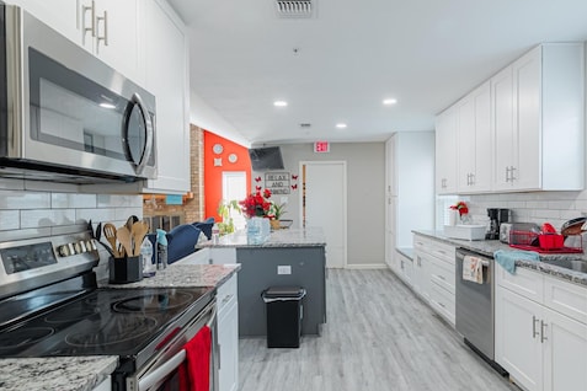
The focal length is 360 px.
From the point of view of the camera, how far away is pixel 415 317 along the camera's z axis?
3901 mm

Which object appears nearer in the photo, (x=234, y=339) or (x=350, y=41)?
(x=234, y=339)

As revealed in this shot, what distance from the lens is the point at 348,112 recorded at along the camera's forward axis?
4.77 meters

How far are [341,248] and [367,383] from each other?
456 centimetres

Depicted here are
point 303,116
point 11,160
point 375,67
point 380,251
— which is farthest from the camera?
point 380,251

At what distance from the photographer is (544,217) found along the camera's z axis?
9.43ft

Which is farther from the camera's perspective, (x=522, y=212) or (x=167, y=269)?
(x=522, y=212)

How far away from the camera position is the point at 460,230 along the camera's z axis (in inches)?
134

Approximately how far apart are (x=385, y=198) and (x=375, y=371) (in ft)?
15.2

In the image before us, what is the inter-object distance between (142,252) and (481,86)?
3353mm

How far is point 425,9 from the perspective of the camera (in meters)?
2.17

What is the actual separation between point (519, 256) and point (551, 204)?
883mm

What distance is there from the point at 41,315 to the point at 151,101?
1.02m

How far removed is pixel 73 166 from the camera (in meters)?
1.20

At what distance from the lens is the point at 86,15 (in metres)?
1.44

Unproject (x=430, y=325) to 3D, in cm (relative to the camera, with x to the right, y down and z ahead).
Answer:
(147, 139, 364)

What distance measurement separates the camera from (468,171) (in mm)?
3761

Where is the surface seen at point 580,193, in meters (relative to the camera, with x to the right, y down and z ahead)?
(2.18, -0.02, 2.51)

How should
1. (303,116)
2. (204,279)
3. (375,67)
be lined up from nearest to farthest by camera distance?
(204,279)
(375,67)
(303,116)

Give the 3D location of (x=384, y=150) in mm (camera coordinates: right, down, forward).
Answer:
(1835, -885, 7037)

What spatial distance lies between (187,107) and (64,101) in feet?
4.33

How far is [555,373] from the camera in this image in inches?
72.8
